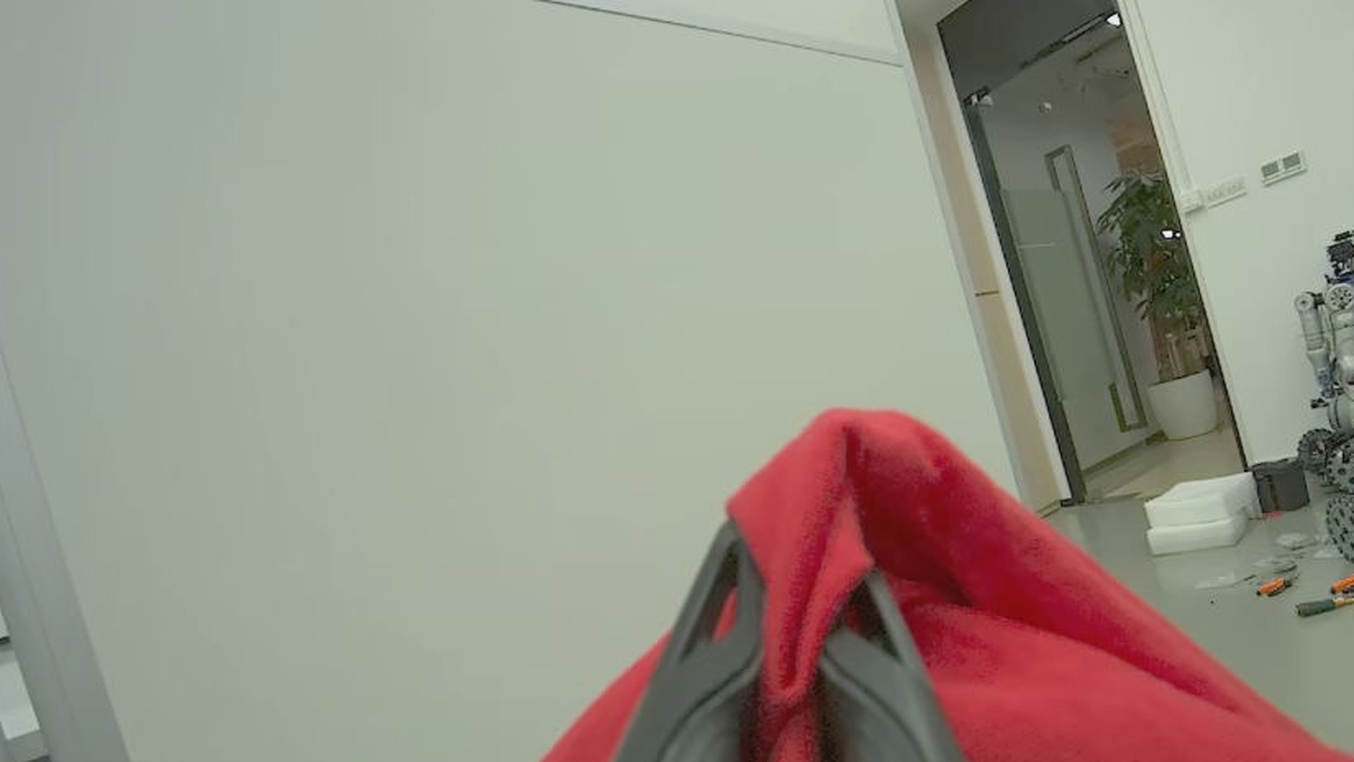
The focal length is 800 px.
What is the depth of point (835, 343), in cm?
86.7
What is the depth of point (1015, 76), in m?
4.140
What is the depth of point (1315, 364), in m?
3.339
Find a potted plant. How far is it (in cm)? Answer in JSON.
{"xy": [1136, 223], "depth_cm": 437.8}
